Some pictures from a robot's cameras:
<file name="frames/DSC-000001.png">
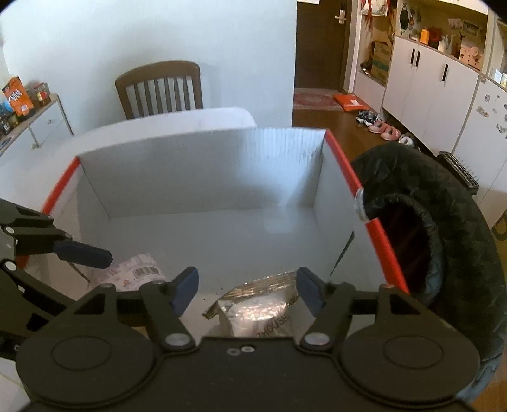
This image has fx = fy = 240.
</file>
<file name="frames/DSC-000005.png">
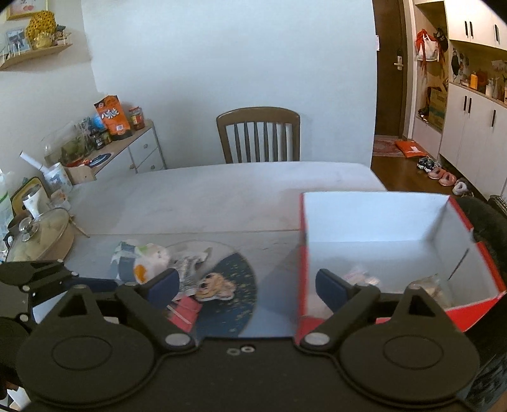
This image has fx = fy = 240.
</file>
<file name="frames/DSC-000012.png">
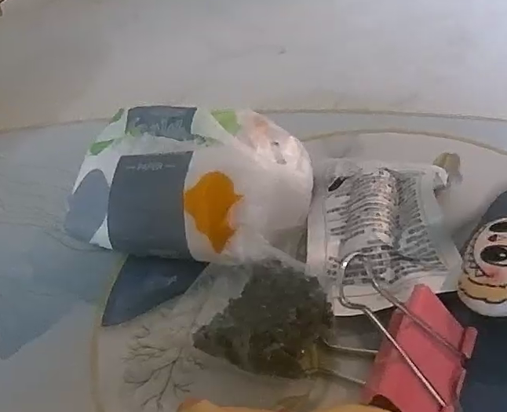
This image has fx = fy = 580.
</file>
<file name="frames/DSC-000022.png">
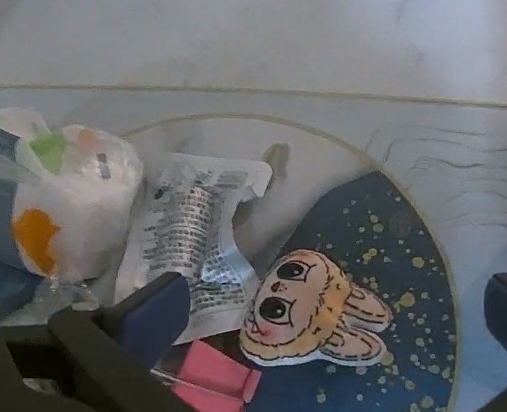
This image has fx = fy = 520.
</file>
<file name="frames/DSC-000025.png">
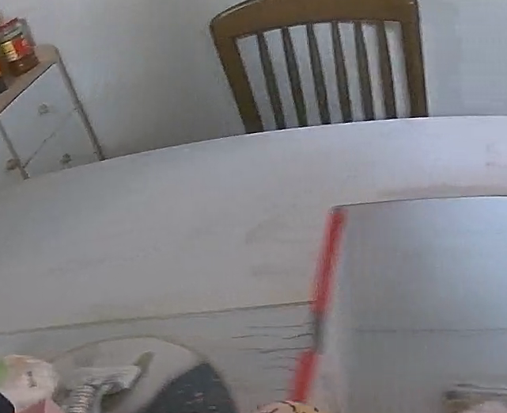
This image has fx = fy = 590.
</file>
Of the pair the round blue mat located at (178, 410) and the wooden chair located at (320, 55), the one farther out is the wooden chair.
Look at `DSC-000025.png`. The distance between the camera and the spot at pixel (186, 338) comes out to 45.4 centimeters.
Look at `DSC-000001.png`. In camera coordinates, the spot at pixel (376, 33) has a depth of 173.2 centimeters.
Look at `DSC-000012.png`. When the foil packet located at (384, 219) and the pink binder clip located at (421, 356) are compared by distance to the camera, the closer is the pink binder clip.
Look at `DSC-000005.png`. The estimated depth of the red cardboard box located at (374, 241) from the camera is 39.1 centimeters.
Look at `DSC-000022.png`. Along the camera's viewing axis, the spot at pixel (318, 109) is 29.8 centimeters out.
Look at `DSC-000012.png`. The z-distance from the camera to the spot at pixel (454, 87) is 36.8 centimeters.
